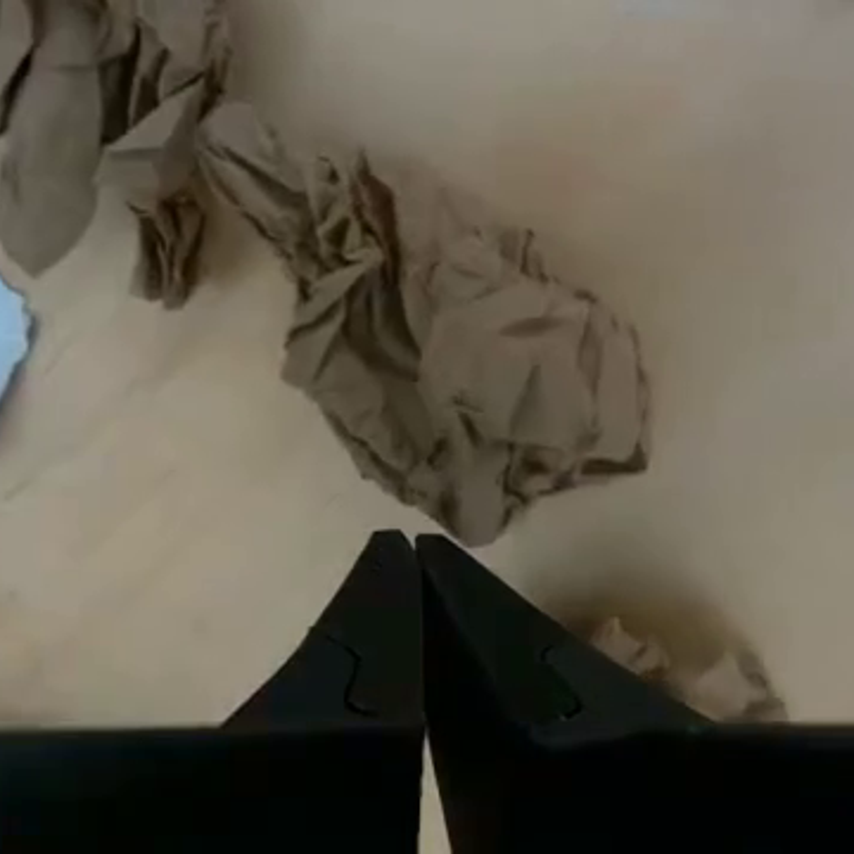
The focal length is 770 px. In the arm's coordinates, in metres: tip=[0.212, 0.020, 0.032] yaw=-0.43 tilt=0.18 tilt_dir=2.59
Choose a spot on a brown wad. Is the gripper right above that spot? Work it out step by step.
Brown wad: pixel (451, 378)
Going straight down, the gripper lands at: (441, 468)
Offset right in the image ≈ 0.003 m
Offset up in the image ≈ 0.028 m
Image right, in the arm's axes = (cos(yaw), sin(yaw)) = (cos(-0.43), sin(-0.43)) = (0.909, -0.417)
Image up, in the arm's axes = (-sin(yaw), cos(yaw)) = (0.417, 0.909)
Move = offset right · image right + offset up · image up = 0.003 · (0.909, -0.417) + 0.028 · (0.417, 0.909) = (0.014, 0.024) m
New position = tip + move = (0.212, 0.020) + (0.014, 0.024) = (0.226, 0.044) m
Length of the move = √(0.014² + 0.024²) = 0.028 m
Lined up (within 0.02 m)? 0.028 ≥ 0.02, so no
